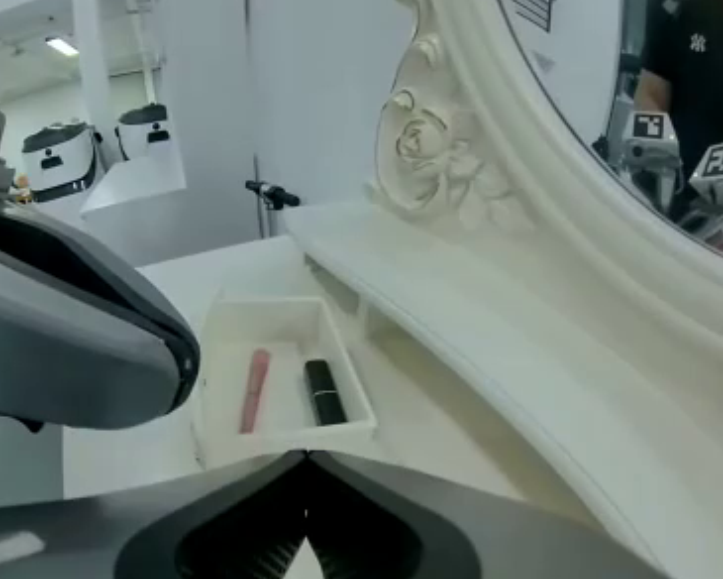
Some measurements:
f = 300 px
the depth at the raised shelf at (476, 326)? 0.210 meters
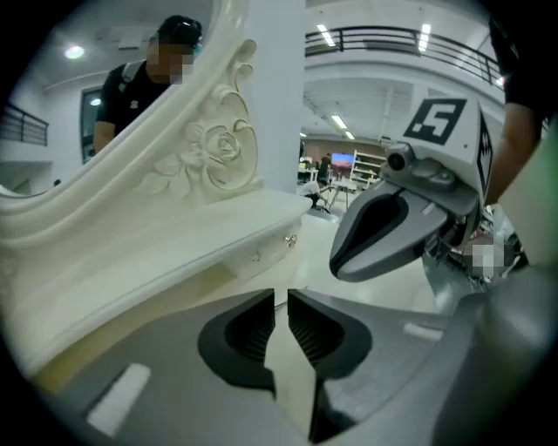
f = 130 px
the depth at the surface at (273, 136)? 0.330 meters
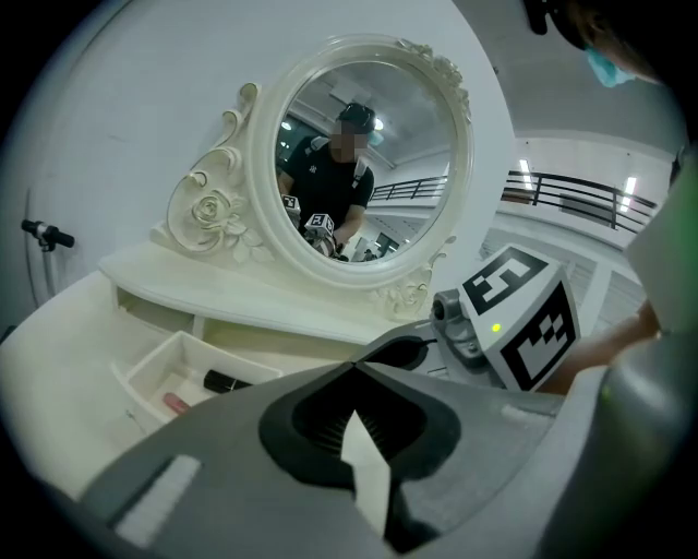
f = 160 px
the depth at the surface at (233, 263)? 0.263 meters
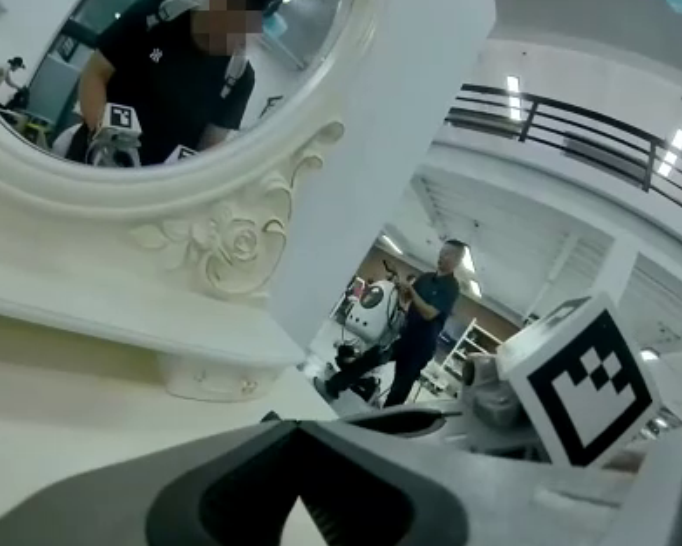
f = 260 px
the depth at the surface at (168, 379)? 0.250 meters
